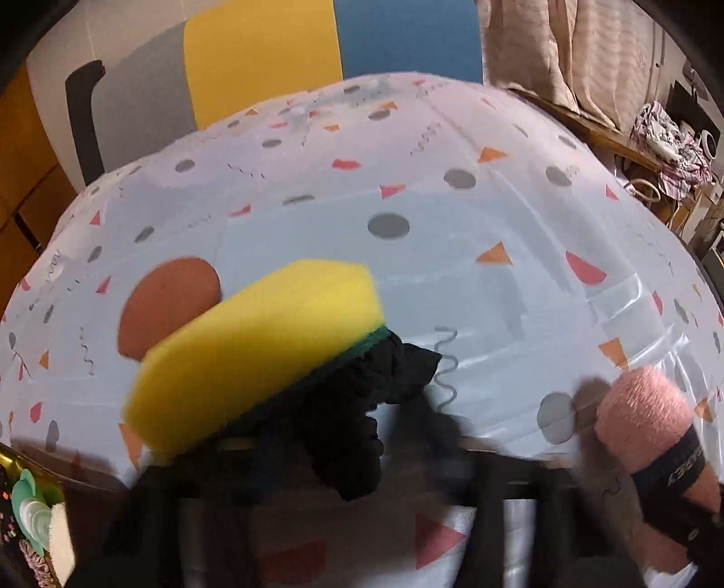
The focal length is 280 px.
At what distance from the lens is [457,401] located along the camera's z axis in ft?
0.416

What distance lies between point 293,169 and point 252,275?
0.182m

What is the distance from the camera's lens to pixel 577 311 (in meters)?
0.147

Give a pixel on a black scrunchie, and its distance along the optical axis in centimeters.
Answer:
(362,407), 9.5 centimeters

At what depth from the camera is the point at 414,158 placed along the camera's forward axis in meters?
0.251

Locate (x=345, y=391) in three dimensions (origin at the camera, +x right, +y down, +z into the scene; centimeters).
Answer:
(-0.4, 2.6, 9.5)

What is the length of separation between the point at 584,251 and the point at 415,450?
197 mm

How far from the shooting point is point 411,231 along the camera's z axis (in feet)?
0.633

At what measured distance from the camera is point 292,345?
0.081 meters

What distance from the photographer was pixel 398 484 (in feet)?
0.352

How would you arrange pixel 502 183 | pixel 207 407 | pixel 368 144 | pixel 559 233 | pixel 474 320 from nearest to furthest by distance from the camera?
pixel 207 407, pixel 474 320, pixel 559 233, pixel 502 183, pixel 368 144

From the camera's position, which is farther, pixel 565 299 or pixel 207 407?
pixel 565 299

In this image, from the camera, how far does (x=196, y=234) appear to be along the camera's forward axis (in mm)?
212

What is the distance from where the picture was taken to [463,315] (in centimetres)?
15.3

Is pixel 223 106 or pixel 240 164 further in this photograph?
pixel 223 106

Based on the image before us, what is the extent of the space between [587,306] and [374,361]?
0.166 meters

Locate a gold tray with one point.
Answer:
(53, 491)

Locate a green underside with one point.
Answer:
(364, 344)

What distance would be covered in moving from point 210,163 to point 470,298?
1.228 ft

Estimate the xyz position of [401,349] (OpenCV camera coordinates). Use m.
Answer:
(0.018, 0.013, 0.110)
